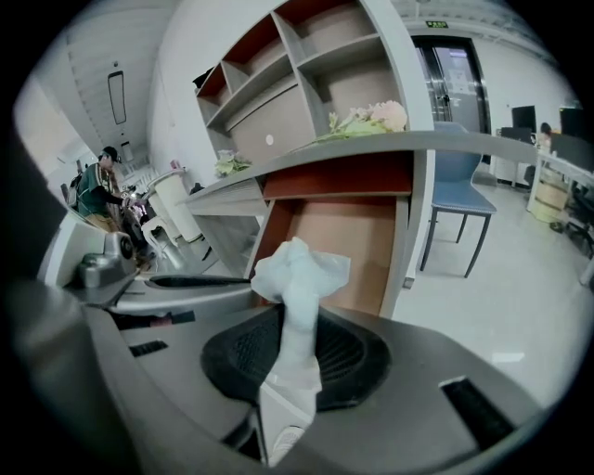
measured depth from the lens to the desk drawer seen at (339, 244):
8.2 inches
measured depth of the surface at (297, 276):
3.9 inches
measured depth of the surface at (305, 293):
3.7 inches
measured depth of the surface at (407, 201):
4.7 inches
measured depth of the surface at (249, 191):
9.6 inches
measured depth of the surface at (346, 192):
5.8 inches
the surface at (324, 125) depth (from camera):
16.1 inches
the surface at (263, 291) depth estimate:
4.4 inches
